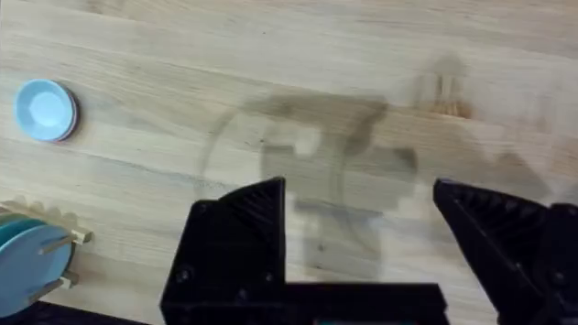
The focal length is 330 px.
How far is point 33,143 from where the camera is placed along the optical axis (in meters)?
0.463

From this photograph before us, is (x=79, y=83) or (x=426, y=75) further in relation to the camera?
(x=79, y=83)

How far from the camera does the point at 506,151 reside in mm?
420

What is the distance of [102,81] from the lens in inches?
17.66

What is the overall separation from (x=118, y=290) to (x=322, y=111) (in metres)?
0.382

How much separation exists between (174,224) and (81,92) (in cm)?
22.0

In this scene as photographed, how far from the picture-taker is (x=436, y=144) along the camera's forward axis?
425 mm

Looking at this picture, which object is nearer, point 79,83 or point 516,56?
point 516,56

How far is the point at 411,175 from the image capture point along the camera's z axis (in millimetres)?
429

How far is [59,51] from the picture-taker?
0.449 m

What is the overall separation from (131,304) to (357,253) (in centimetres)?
32.8

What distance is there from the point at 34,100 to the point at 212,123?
0.806 feet

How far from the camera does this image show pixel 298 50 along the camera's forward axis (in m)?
0.427

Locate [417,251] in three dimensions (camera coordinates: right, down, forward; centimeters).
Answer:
(16.7, 11.6, 43.7)

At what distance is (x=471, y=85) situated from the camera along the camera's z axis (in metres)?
0.416

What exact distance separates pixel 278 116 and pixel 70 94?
0.282 metres

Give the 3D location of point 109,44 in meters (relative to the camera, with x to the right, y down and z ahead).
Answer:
(-0.240, -0.158, 0.444)

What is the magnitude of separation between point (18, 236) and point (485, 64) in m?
0.587

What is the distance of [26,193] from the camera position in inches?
18.50

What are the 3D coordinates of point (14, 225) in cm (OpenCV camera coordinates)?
(-32.4, 7.5, 38.8)
